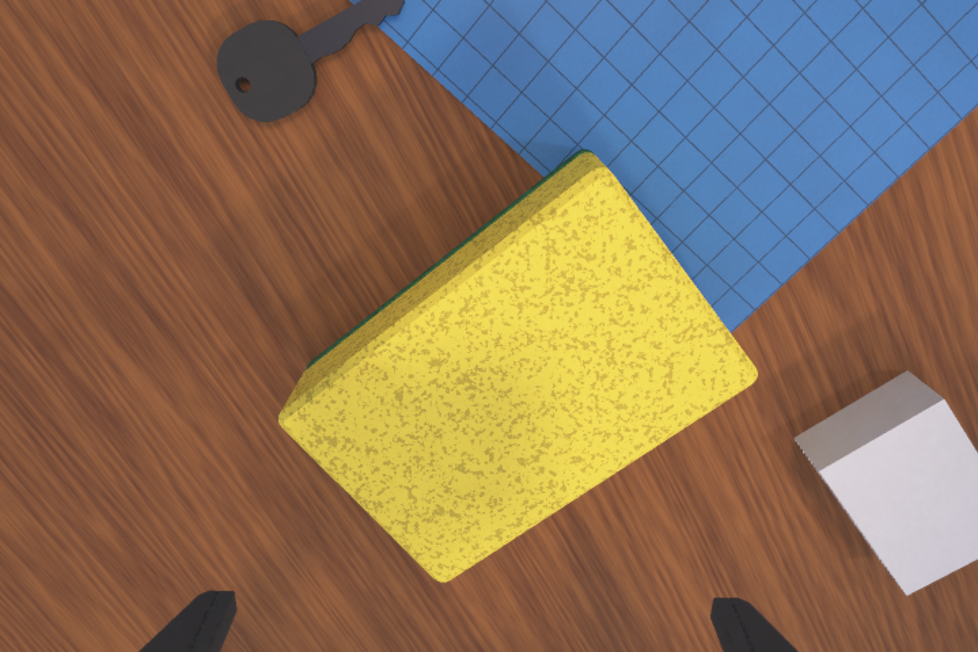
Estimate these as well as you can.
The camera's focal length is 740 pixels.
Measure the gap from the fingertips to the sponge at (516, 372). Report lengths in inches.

3

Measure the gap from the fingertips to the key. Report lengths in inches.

6

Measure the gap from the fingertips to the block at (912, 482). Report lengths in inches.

6

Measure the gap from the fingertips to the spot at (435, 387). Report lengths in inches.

3

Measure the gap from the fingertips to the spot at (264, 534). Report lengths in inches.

6

